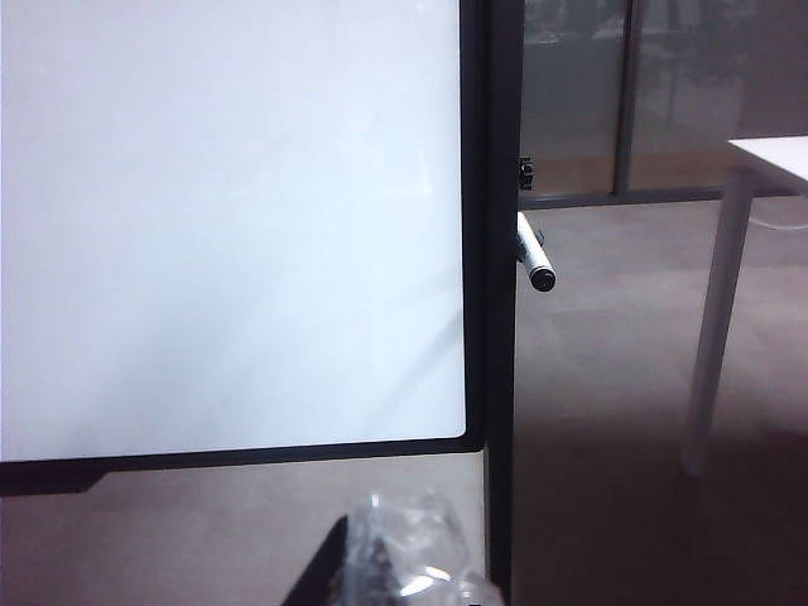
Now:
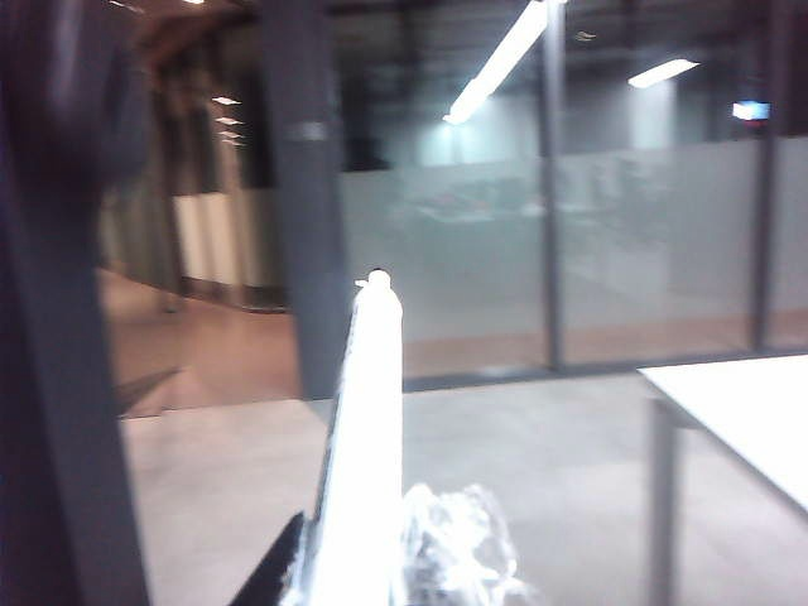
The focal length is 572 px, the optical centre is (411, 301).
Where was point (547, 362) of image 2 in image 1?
[608, 188]
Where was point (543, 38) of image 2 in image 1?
out of view
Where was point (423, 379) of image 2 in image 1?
hidden
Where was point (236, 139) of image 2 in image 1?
out of view
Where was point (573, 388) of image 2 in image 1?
[634, 212]
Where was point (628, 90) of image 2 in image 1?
out of view
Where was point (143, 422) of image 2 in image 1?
hidden
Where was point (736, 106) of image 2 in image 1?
out of view
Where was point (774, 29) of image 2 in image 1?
out of view
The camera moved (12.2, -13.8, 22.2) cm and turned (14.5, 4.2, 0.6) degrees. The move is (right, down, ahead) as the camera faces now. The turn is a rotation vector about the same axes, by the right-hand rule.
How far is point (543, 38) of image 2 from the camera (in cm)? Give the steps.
In image 1: out of view, so can't triangulate
Depth ≈ 273.1 cm
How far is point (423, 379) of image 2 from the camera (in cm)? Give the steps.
In image 1: hidden, so can't triangulate
Depth ≈ 316.8 cm
